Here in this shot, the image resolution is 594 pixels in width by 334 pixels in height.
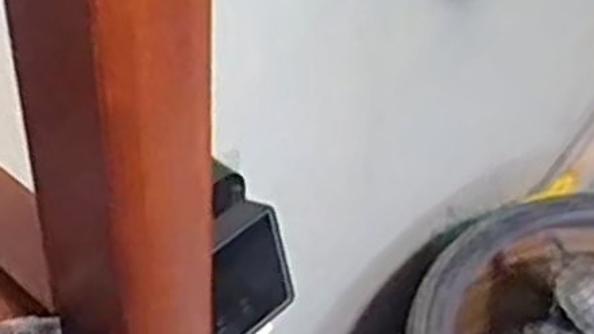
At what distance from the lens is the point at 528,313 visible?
56.72 inches

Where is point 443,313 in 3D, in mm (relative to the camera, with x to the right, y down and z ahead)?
(182, 184, 1216)

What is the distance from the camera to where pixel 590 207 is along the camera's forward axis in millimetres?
1367

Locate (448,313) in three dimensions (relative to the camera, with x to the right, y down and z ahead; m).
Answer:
(0.190, 0.185, 1.224)

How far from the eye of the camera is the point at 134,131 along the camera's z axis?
0.672 ft

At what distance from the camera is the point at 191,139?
0.731 ft

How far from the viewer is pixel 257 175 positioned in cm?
218.6

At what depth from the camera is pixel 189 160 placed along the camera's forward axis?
8.89 inches

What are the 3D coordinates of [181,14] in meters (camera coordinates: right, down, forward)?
(-0.024, -0.032, 0.200)

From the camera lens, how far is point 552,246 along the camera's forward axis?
138.3 centimetres

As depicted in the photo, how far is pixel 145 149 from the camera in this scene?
20.9 cm

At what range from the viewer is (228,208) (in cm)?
81.9
